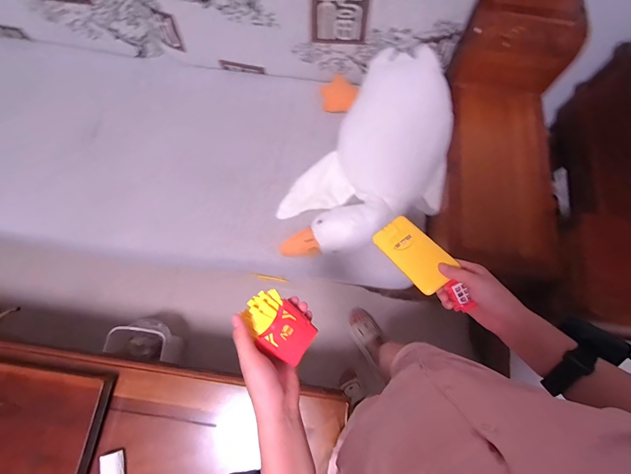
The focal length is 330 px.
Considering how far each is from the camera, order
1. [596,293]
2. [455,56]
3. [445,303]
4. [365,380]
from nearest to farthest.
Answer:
[445,303]
[596,293]
[455,56]
[365,380]

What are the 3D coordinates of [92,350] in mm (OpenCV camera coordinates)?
(-796, 404, 1172)

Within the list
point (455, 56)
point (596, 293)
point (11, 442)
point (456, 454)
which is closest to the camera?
point (456, 454)

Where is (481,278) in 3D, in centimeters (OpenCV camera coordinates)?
(23.3, 5.8, 46.1)

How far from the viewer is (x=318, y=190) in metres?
1.037

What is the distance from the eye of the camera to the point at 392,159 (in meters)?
0.933

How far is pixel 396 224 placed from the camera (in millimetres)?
565

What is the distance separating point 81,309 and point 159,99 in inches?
36.54

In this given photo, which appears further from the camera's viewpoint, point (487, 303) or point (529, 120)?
point (529, 120)

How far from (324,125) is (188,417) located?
0.962 metres

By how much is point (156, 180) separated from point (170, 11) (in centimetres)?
51.2

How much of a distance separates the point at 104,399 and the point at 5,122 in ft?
3.677

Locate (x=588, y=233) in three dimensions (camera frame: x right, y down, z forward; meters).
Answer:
(0.758, -0.011, 0.917)

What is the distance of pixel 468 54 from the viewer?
961 mm

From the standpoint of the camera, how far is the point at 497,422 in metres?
0.297

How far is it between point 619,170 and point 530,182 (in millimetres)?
442

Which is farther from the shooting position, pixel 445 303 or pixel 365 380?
pixel 365 380

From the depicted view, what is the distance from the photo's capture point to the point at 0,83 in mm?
1220

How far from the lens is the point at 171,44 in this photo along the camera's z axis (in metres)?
1.130

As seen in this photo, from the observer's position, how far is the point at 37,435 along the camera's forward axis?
2.470 ft

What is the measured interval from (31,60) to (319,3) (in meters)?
1.107

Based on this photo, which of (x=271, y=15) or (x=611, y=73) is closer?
(x=271, y=15)

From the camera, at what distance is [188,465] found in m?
0.793
